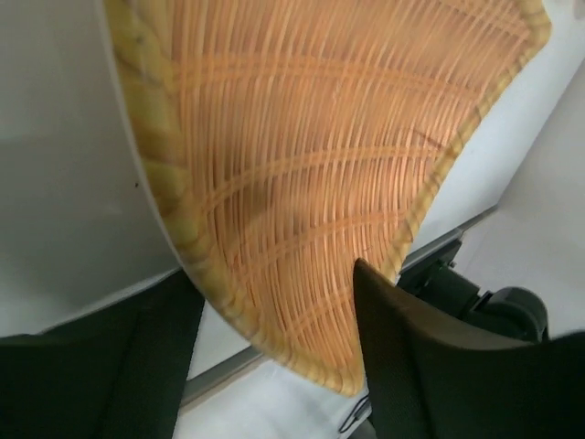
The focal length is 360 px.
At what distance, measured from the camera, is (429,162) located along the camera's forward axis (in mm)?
211

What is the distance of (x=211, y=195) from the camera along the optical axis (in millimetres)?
129

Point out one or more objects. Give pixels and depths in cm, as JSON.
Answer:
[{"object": "basket", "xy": [302, 183], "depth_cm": 16.7}]

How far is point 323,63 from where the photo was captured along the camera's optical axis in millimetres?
141

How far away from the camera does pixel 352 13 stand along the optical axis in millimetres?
137

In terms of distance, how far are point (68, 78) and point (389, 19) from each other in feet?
0.420

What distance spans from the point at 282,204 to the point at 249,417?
0.649 ft

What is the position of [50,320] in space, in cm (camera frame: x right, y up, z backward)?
(-7.8, -3.1, -11.4)

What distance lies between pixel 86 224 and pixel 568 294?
2.445 feet

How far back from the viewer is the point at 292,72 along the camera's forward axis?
0.430ft

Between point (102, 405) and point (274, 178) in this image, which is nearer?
point (102, 405)

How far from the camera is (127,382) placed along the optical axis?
3.06 inches

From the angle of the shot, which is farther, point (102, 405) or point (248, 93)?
point (248, 93)

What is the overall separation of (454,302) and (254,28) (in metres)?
0.401

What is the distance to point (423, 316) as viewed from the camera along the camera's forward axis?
86mm

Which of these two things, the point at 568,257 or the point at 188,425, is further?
the point at 568,257

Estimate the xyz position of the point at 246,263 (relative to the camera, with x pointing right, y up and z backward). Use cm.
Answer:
(-2.0, -1.7, -15.3)

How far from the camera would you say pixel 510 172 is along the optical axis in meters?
0.563
